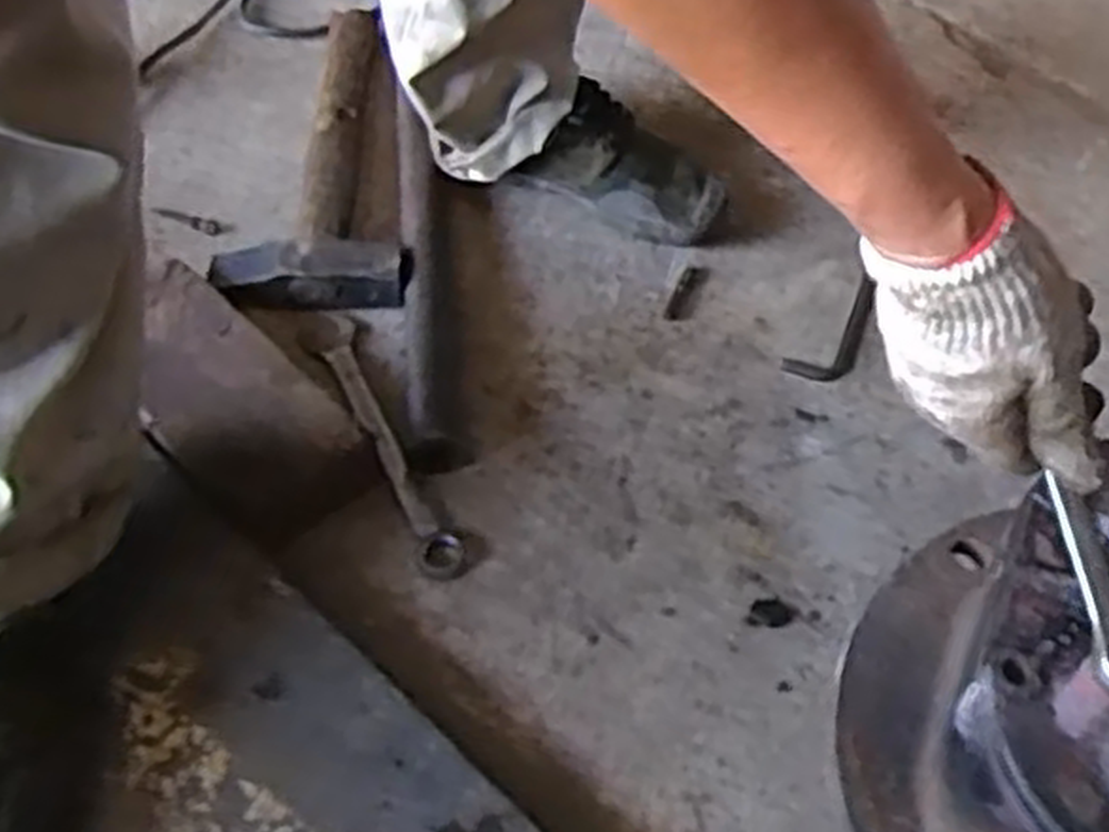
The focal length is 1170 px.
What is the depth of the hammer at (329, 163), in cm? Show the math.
Opposite edges: (340, 11), (340, 312)
Physical span parallel to the image plane: about 24.4 cm
Apparent span = 312 - 11 = 301 px
Depth = focal length * physical span / apparent span = 1170 * 24.4 / 301 = 94.8 cm
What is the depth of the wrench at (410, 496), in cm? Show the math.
Opposite edges: (327, 314), (456, 577)
Physical span parallel to the image plane: about 19.8 cm
Apparent span = sqrt((456 - 327)^2 + (577 - 314)^2) = 293 px
Depth = focal length * physical span / apparent span = 1170 * 19.8 / 293 = 79.1 cm
